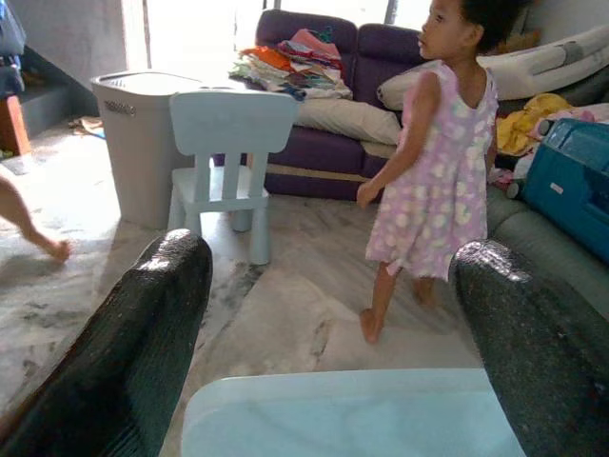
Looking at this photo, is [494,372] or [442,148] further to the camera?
[442,148]

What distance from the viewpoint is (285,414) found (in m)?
0.287

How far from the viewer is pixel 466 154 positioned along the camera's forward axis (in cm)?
96.1

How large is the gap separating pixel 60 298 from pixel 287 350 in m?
0.748

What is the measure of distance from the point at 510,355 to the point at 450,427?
28.4 centimetres

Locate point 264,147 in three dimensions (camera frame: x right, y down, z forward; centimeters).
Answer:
(-14.4, -26.0, 126.9)

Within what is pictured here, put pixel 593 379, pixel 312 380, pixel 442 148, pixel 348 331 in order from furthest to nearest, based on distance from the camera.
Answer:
pixel 348 331, pixel 442 148, pixel 312 380, pixel 593 379

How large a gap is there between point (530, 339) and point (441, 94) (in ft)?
3.000

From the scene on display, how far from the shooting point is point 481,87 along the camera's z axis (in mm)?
923

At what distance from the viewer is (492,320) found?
0.084 m

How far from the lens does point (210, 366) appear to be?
1093 millimetres

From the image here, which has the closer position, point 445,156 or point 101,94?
point 445,156

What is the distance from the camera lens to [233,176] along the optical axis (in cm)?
129.0

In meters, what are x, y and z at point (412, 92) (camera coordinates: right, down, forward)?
(0.248, -0.319, 0.926)

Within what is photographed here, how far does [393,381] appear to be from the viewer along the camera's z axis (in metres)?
0.312

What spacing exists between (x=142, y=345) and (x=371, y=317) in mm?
1225

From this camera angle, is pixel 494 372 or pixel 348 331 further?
pixel 348 331

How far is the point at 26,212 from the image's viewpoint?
1314 mm

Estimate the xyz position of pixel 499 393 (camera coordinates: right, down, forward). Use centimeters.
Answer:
(4.2, 3.6, 8.4)

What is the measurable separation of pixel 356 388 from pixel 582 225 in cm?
100.1

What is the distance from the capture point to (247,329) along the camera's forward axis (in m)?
1.231

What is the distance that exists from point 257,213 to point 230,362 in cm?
53.5

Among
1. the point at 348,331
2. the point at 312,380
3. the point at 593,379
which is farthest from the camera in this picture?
the point at 348,331
